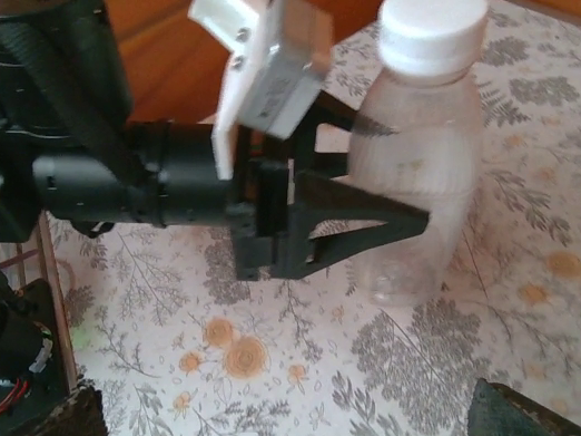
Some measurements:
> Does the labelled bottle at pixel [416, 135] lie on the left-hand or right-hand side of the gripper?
right
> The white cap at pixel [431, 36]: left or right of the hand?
right
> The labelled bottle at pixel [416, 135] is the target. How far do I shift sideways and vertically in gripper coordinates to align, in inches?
right: 2.4 inches / up: 1.3 inches
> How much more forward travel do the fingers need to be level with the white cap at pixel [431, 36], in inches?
4.1 inches
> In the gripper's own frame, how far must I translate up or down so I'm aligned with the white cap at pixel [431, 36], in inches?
up: 2.9 inches
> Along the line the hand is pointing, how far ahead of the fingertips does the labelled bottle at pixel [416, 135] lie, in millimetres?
134 millimetres
